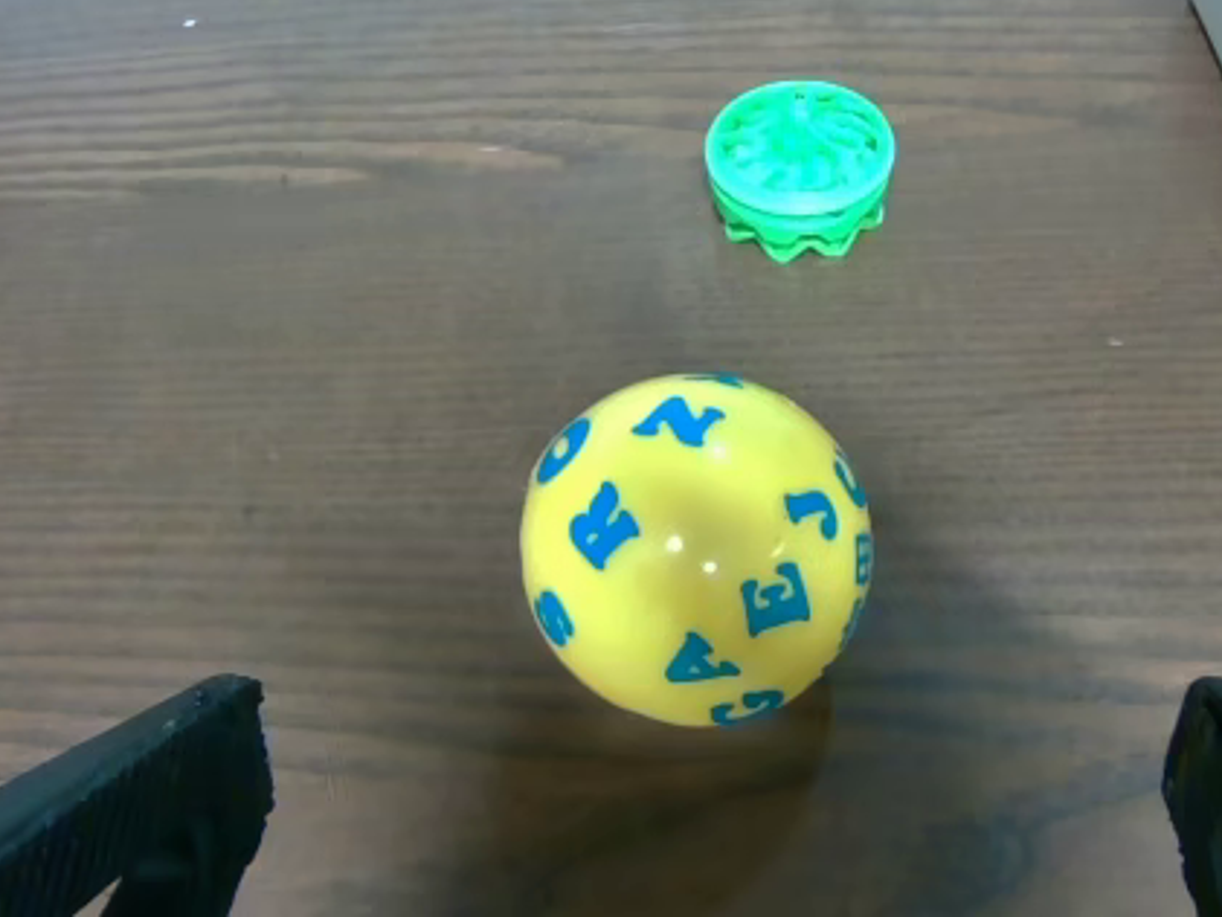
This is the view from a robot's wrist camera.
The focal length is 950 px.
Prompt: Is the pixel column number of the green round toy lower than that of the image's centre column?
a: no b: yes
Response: a

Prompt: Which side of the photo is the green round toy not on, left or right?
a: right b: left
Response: b

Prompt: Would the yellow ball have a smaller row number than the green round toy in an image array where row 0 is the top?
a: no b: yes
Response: a

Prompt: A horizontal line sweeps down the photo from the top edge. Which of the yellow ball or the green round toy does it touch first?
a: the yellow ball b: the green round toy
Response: b

